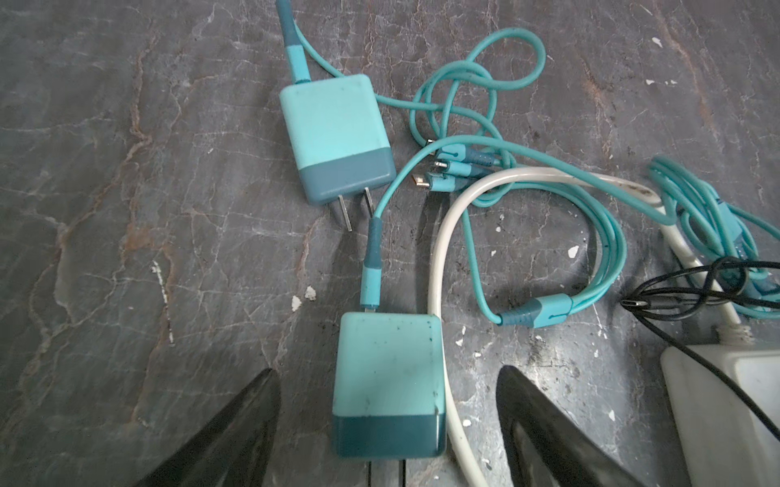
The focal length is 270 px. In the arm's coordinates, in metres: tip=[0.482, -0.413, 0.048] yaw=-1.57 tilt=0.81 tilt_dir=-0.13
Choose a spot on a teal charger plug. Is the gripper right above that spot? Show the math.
Teal charger plug: pixel (388, 379)
Going straight down, the gripper lands at: (385, 384)
Gap right in the picture: about 0.001 m
Gap up in the picture: about 0.002 m
Picture right, in the arm's axes = (cos(yaw), sin(yaw)) = (cos(-1.57), sin(-1.57)) = (0.001, -1.000)
Picture up, in the arm's axes = (-sin(yaw), cos(yaw)) = (1.000, 0.001)
Move = gap right * picture right + gap up * picture up = 0.001 * (0.001, -1.000) + 0.002 * (1.000, 0.001) = (0.002, -0.001) m
Target = tip + move = (0.482, -0.413) + (0.002, -0.001) = (0.484, -0.414) m
Length of the move = sqrt(0.002^2 + (-0.001)^2) = 0.002 m
Lined up (within 0.02 m)? 0.002 < 0.02, so yes
